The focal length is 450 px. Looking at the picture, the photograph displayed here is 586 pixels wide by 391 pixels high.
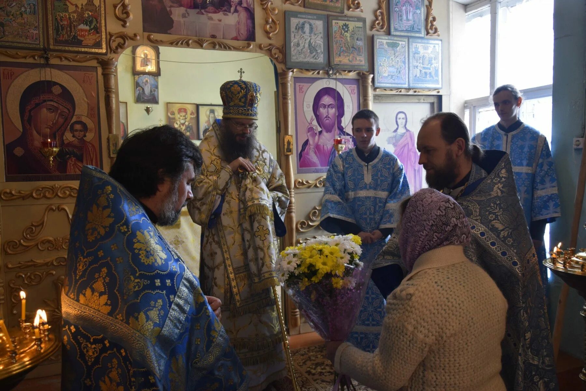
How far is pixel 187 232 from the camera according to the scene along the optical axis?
4.69 m

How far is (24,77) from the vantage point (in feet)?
12.2

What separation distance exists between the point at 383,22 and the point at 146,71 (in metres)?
2.60

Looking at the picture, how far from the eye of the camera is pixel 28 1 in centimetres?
366

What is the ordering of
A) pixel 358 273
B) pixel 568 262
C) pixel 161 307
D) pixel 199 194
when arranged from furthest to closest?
pixel 199 194 → pixel 568 262 → pixel 358 273 → pixel 161 307

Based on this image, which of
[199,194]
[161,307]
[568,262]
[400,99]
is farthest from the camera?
[400,99]

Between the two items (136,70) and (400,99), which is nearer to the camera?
(136,70)

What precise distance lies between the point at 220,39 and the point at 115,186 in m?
3.10

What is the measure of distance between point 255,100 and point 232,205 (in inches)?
31.5

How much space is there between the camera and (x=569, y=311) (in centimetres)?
372

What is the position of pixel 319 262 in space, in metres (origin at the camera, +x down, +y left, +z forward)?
(0.28, -0.11, 1.89)

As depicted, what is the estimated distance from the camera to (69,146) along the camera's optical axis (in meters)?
3.88

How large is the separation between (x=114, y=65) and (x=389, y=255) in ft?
9.97

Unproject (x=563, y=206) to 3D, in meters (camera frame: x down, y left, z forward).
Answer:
(0.10, -2.29, 3.84)

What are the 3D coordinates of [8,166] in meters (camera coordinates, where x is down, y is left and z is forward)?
(-0.24, 2.32, 3.70)

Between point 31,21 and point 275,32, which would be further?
point 275,32

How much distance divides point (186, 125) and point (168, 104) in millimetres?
268

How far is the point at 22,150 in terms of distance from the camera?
373 cm

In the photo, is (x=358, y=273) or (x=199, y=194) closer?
(x=358, y=273)

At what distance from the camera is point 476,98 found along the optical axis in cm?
546

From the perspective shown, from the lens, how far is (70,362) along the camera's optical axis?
1.47 metres

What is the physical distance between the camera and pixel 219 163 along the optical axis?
3.34 m

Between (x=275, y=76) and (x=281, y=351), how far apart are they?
8.98ft
